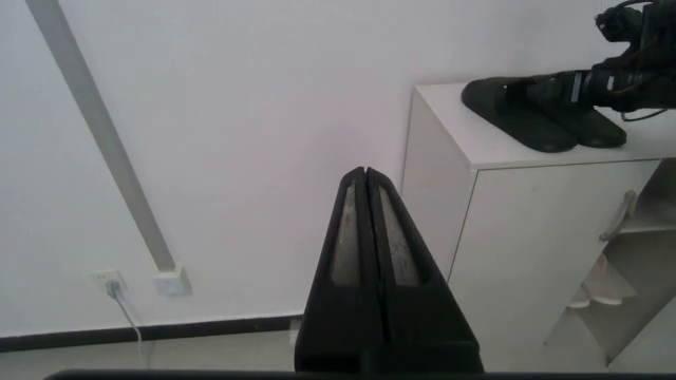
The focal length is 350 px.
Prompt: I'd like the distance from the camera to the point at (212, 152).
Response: 65.4 centimetres

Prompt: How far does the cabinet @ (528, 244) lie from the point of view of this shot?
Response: 48.7 centimetres

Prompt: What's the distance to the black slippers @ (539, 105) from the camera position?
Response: 48.4 centimetres

